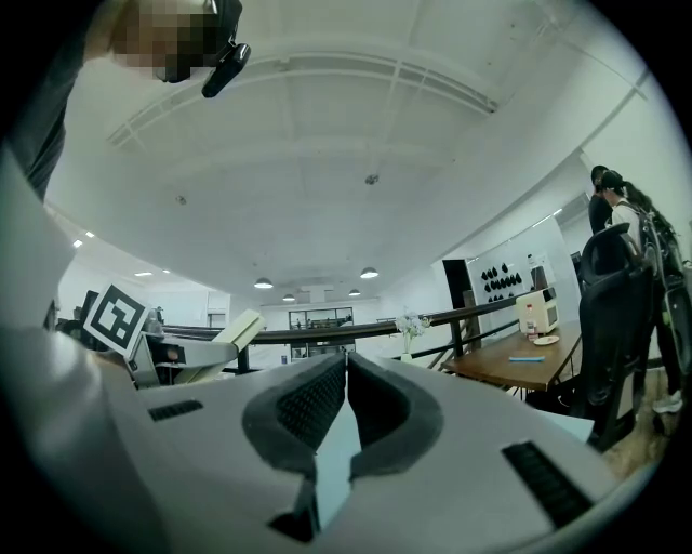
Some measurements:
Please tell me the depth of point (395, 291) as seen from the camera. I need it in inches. 210.4 inches
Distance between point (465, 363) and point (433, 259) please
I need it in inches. 110.6 inches
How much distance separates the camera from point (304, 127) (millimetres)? 1755 millimetres
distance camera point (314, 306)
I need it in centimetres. 641.0 centimetres
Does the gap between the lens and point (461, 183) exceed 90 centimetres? yes
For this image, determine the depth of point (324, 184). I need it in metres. 2.679 metres
